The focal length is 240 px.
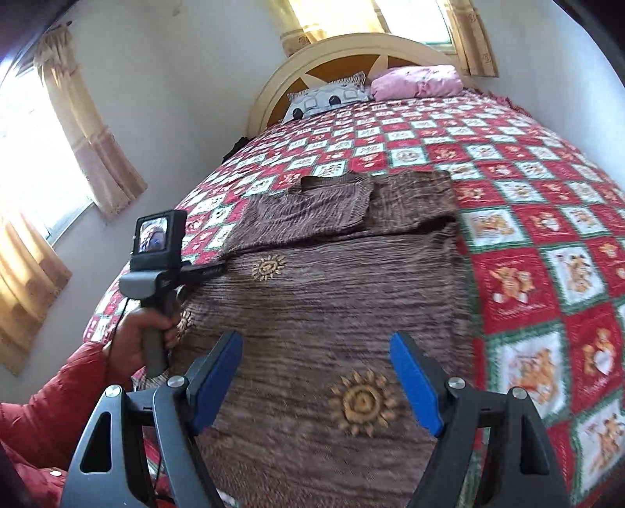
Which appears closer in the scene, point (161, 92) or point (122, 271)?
point (122, 271)

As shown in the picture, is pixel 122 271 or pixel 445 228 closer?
pixel 445 228

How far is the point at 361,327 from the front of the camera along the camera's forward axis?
0.692 feet

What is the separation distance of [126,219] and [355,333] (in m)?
1.673

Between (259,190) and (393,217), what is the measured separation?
38.5 centimetres

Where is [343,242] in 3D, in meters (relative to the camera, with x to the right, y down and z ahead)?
(0.037, -0.033, 0.305)

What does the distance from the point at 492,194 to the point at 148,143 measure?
79.00 inches

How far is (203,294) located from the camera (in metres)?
0.341

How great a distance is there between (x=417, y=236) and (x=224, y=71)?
212.1cm

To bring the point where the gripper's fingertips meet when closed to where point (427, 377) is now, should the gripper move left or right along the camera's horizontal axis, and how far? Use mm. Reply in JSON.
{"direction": "right", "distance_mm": 40}

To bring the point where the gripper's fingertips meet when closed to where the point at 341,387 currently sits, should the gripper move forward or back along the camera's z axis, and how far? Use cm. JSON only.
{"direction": "forward", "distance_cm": 5.2}

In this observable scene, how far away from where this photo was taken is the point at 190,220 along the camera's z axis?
0.643 meters

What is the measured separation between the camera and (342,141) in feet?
2.193

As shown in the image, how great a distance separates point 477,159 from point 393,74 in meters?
1.106

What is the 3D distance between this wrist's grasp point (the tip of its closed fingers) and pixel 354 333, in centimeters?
9.1

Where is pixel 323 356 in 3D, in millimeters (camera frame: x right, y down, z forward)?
(7, 79, 207)

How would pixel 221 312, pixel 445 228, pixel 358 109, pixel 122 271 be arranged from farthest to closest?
pixel 358 109 > pixel 122 271 > pixel 221 312 > pixel 445 228

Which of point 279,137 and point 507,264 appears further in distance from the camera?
point 279,137

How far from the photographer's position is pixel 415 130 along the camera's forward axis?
57.0cm

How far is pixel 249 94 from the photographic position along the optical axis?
151.3 cm

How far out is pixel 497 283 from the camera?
0.181 meters

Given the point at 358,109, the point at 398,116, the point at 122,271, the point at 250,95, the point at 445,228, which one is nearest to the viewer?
the point at 445,228

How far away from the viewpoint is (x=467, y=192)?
29.9 centimetres

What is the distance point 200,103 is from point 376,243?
224.8cm

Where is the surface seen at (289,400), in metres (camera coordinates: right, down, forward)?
(-0.022, 0.116, 0.188)

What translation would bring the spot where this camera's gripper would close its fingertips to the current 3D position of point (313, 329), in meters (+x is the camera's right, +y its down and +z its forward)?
(-0.003, 0.023, 0.101)

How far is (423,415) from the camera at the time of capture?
0.069 metres
